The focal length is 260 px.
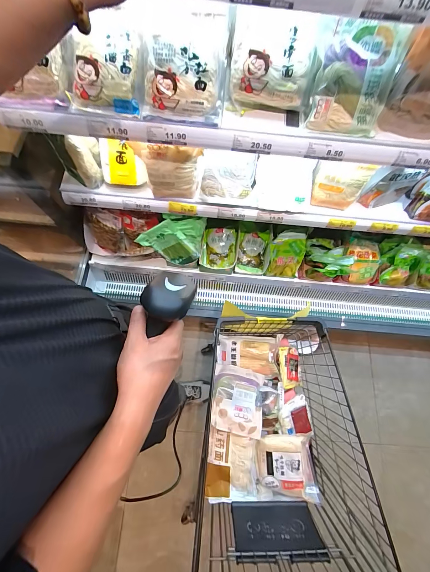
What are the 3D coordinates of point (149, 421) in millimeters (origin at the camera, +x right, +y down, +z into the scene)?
(-75, 155, 297)

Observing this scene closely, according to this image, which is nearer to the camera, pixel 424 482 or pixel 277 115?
pixel 277 115

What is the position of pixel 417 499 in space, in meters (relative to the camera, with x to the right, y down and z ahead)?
(0.997, 1.055, 1.286)

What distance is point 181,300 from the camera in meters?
0.360

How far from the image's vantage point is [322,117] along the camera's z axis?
0.553m

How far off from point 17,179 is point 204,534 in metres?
1.608

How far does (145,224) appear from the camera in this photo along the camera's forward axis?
3.132 feet

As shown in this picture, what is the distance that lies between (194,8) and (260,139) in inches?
9.80

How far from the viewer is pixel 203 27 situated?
53.8 cm

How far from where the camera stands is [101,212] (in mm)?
951

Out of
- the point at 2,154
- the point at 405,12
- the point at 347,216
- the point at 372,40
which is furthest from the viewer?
the point at 347,216

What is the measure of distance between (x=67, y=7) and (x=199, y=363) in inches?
51.14

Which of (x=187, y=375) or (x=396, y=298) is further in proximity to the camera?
(x=187, y=375)

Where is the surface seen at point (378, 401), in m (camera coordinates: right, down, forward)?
(0.891, 0.630, 1.415)

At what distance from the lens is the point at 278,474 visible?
804 mm

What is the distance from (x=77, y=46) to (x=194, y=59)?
0.798 ft

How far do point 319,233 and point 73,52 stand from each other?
0.928 m

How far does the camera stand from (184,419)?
4.214ft

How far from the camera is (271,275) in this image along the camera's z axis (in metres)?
1.081

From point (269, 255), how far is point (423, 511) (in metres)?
1.486

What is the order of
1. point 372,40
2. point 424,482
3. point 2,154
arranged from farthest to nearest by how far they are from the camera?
point 424,482
point 2,154
point 372,40

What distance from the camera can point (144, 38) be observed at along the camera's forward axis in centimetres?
50.1

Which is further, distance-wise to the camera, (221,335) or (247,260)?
(247,260)
